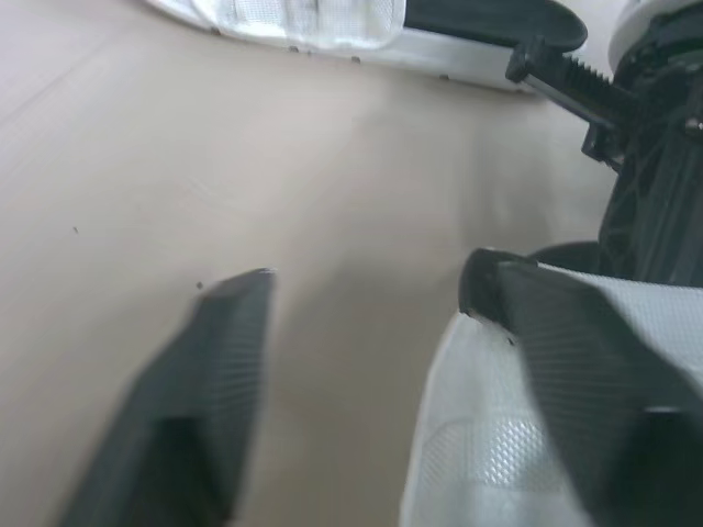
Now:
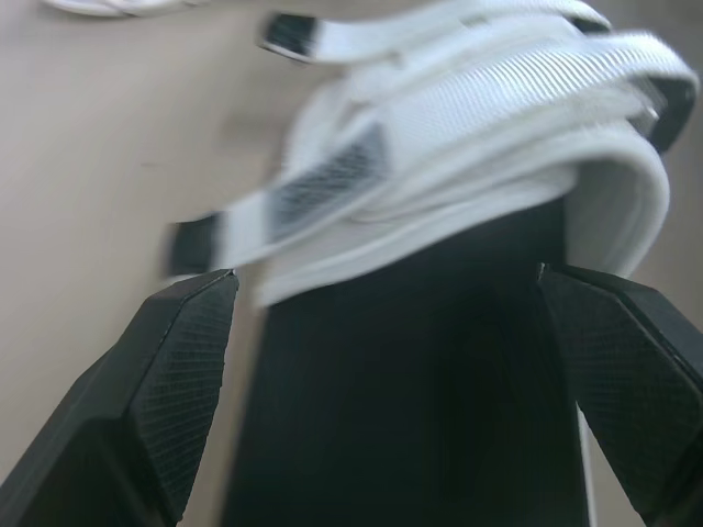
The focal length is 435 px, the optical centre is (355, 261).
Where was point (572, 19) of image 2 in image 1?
out of view
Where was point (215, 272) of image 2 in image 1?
on the gripper
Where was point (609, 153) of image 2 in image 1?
out of view
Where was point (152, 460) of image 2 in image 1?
on the gripper
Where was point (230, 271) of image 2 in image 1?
on the gripper
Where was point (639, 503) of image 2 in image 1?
on the gripper
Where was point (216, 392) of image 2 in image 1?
on the gripper
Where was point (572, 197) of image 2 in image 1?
out of view
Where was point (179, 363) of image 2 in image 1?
on the gripper
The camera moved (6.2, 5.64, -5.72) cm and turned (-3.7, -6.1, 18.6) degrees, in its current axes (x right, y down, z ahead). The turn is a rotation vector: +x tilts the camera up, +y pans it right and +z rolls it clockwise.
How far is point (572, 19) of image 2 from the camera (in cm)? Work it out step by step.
In image 1: out of view, so can't triangulate
Depth by eye: about 11.4 cm
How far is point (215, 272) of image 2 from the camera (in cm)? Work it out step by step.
In image 1: it moves with the camera, so can't triangulate
Depth by eye: about 9.5 cm
